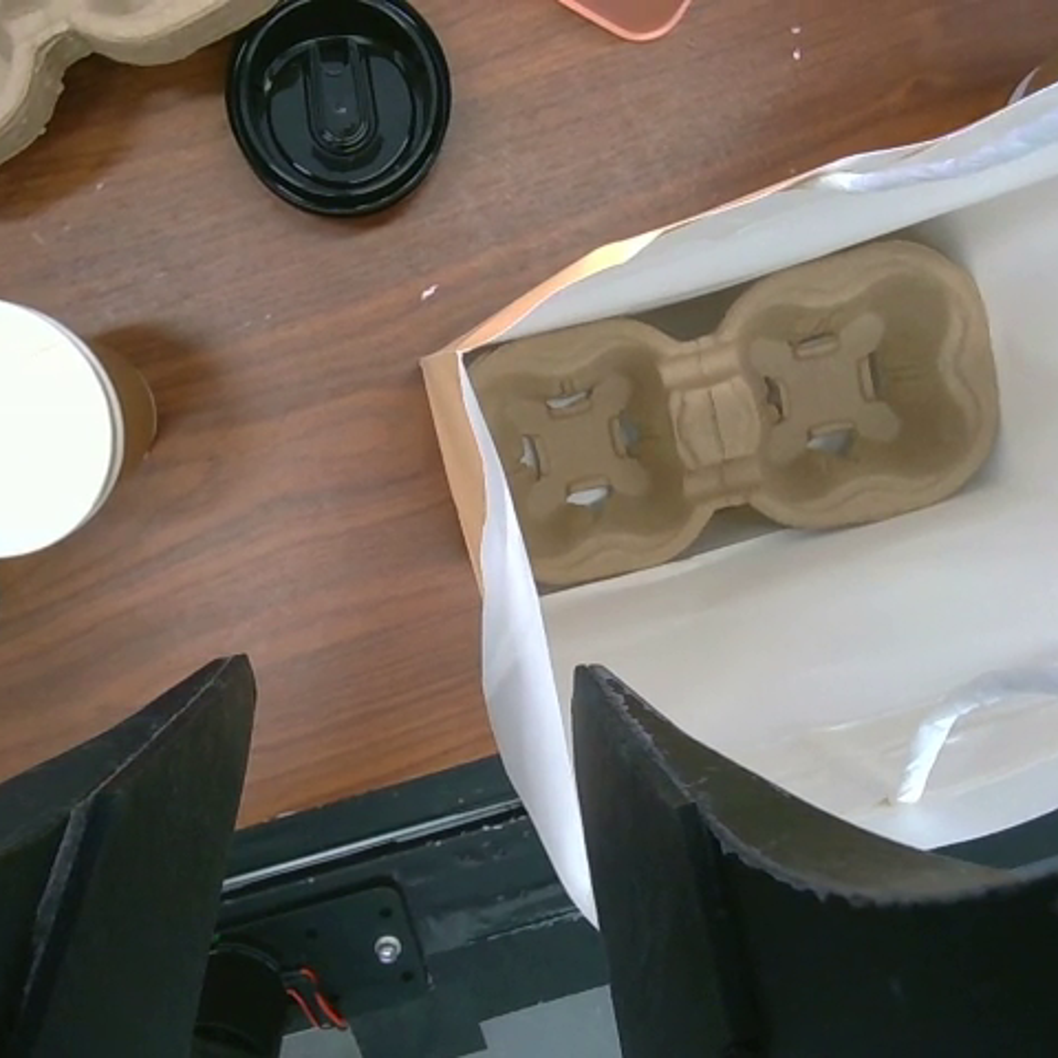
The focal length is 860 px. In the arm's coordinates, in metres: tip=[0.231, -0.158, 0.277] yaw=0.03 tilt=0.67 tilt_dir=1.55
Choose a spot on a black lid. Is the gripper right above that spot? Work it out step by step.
Black lid: at (338, 87)
Spot straight below the gripper: (410, 489)
Gap right in the picture ≈ -0.029 m
Gap up in the picture ≈ 0.170 m
Picture right, in the arm's axes = (cos(yaw), sin(yaw)) = (cos(0.03), sin(0.03)) = (1.000, 0.030)
Picture up, in the arm's axes = (-sin(yaw), cos(yaw)) = (-0.030, 1.000)
Move = gap right × picture right + gap up × picture up = -0.029 × (1.000, 0.030) + 0.170 × (-0.030, 1.000) = (-0.034, 0.169) m
Target = tip + move = (0.231, -0.158) + (-0.034, 0.169) = (0.197, 0.011) m
Length of the move = √((-0.034)² + 0.169²) = 0.172 m
Lined up (within 0.02 m)? 0.172 ≥ 0.02, so no
